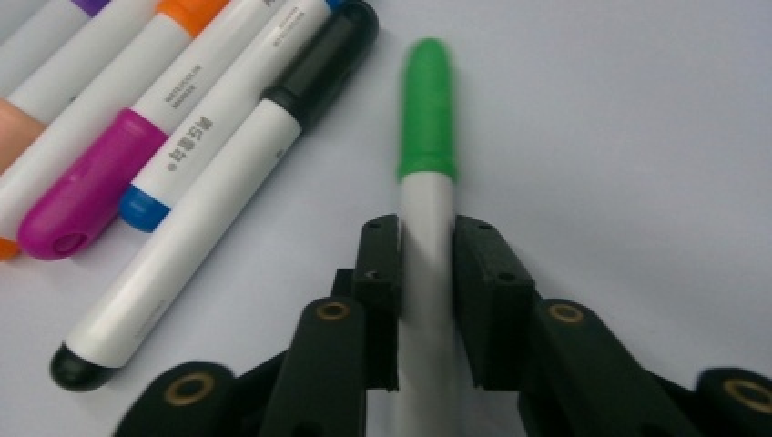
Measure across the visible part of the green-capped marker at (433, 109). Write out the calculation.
Physical size ≈ 1.3 cm
Opposite edges: (401, 109), (452, 109)
Size in pixels = 452 − 401 = 51 px
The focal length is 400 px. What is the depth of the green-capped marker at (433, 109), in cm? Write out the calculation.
Distance from the camera = focal length × physical size ÷ size in pixels = 400 × 1.3 ÷ 51 = 10.2 cm
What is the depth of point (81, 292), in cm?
11.4
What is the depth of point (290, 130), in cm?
11.7
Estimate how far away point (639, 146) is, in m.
0.123
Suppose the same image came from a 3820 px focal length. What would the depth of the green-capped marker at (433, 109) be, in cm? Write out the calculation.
Distance from the camera = focal length × physical size ÷ size in pixels = 3820 × 1.3 ÷ 51 = 97.4 cm
